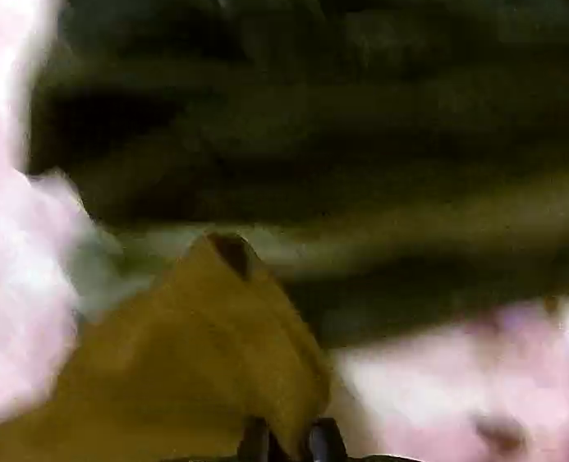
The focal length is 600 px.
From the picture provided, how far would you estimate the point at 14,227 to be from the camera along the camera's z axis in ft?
0.863

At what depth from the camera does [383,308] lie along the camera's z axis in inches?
8.49

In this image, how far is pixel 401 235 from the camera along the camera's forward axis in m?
0.212

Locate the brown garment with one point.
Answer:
[211, 341]

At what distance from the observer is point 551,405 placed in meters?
0.192

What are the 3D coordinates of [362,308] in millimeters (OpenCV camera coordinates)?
(28, 27, 215)

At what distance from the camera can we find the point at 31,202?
27.5 centimetres

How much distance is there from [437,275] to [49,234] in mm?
165

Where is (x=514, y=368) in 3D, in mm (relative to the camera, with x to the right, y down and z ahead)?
(82, 48, 204)

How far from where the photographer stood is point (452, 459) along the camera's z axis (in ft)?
0.593

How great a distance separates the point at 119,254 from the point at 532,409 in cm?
15.9

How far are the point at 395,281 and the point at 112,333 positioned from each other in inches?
3.94

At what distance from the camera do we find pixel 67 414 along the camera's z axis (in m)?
0.173

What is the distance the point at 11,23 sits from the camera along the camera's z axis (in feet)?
1.371

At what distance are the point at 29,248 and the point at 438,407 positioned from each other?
0.182 m
